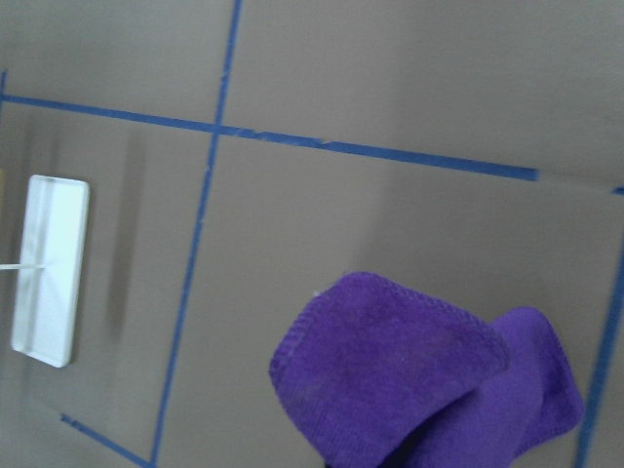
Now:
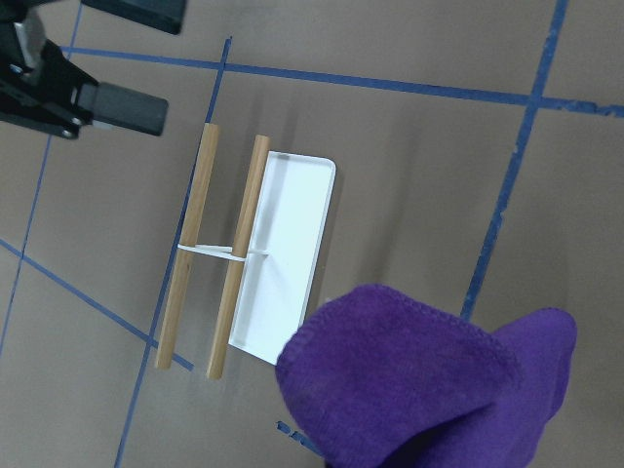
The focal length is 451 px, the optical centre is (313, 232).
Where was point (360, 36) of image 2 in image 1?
[101, 72]
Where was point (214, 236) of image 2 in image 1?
[4, 255]
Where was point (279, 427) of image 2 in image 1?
[63, 419]
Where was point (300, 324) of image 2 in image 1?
[72, 327]
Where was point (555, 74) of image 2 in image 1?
[228, 106]
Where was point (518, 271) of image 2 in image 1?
[213, 267]
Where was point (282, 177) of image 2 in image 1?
[50, 198]
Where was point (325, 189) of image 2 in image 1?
[82, 208]
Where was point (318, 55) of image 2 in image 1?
[72, 88]
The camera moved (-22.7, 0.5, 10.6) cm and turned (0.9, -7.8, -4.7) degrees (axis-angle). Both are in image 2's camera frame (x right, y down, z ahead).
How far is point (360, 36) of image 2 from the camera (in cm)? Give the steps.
Match in image 1: (101, 72)
Lens distortion: small
Without the rotation = (101, 72) rotated by (-0.9, 7.8, 4.7) degrees = (185, 74)
Shift in x = 185 - 360 = -175 px
Pixels from centre = 185 - 313 = -128 px
Depth = (focal length · move right - pixels from centre · move ahead) / shift = (451 · (-22.7) - (-128) · 10.6) / (-175) = (-10237.7 - (-1356.8)) / (-175) = -8880.9 / (-175) = 50.7 cm
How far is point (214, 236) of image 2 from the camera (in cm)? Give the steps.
Match in image 1: (4, 255)
Lens distortion: small
Without the rotation = (4, 255) rotated by (-0.9, 7.8, 4.7) degrees = (86, 239)
Shift in x = 86 - 214 = -128 px
Pixels from centre = 86 - 313 = -227 px
Depth = (focal length · move right - pixels from centre · move ahead) / shift = (451 · (-22.7) - (-227) · 10.6) / (-128) = (-10237.7 - (-2406.2)) / (-128) = -7831.5 / (-128) = 61.2 cm
